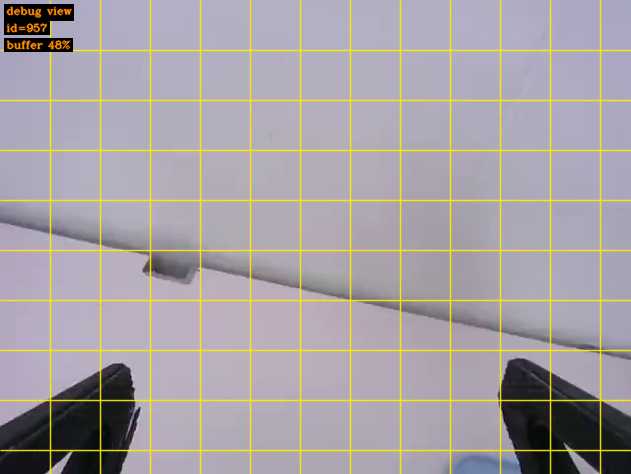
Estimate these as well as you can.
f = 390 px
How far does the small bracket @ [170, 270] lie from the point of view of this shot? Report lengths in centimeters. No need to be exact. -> 51cm
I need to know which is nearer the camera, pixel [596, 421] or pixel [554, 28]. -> pixel [596, 421]
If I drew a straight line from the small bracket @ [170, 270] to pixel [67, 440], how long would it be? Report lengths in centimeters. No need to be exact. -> 46cm
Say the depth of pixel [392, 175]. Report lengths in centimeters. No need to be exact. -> 39cm
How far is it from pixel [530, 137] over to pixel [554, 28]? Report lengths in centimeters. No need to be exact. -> 9cm
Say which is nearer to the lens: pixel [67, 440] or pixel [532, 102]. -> pixel [67, 440]
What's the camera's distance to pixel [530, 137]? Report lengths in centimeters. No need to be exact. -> 34cm
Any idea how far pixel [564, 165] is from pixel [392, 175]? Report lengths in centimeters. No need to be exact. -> 16cm
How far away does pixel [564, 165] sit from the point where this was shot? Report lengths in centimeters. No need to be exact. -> 36cm
